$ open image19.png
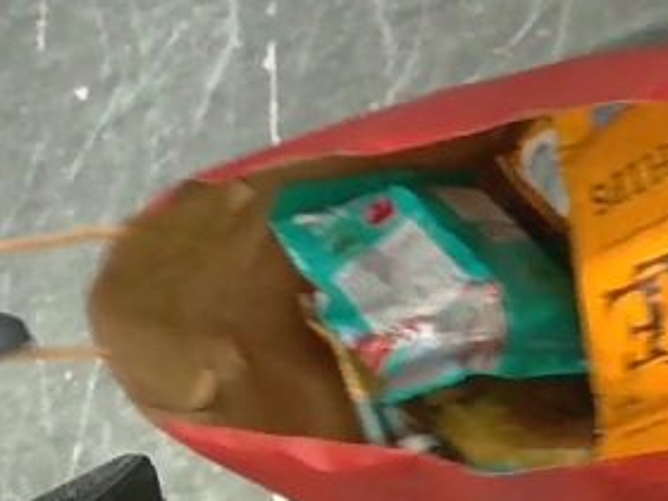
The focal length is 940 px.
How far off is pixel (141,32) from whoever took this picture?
0.76 metres.
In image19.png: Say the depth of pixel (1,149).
0.82 metres.
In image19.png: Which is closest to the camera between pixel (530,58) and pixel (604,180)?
Pixel (604,180).
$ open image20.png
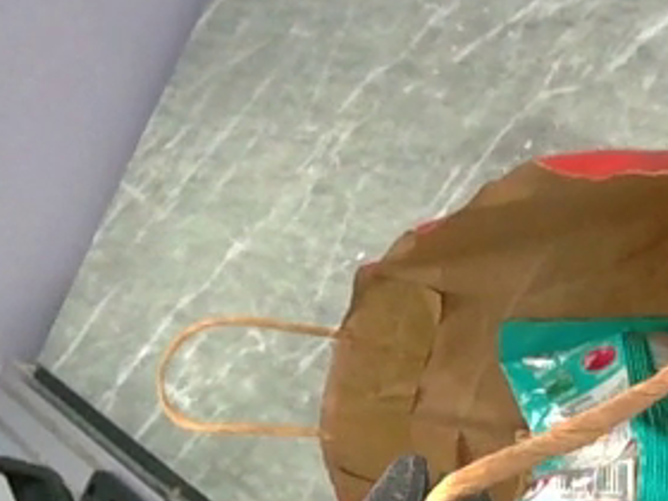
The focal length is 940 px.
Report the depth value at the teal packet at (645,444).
0.35 metres.
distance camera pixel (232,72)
0.84 metres.
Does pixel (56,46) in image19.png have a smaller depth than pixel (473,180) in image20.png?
No.
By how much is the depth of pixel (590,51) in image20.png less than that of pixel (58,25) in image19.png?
0.21 metres.
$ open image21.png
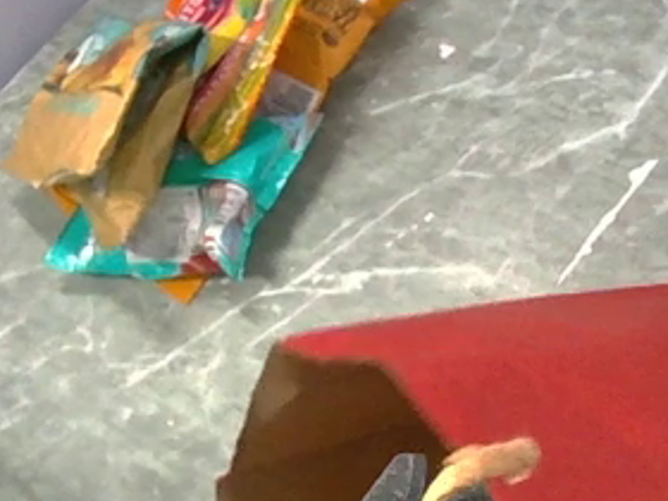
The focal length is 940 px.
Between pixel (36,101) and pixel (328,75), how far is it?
0.21 metres.
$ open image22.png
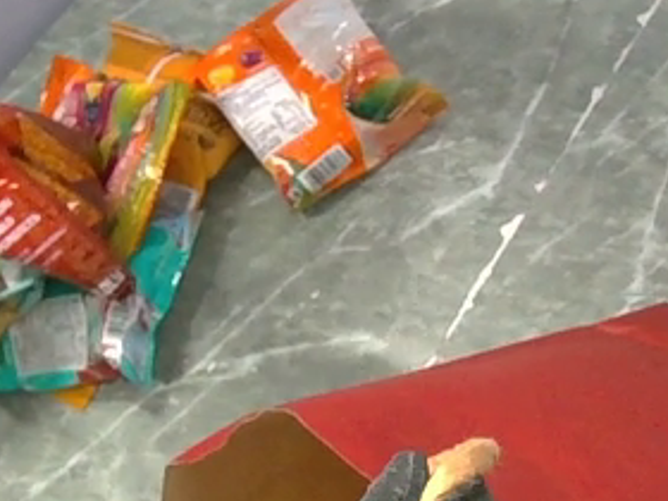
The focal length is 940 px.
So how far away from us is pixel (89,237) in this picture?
0.61 metres.
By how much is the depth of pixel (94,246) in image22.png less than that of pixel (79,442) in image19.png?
0.11 metres.
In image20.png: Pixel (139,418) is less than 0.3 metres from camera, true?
No.
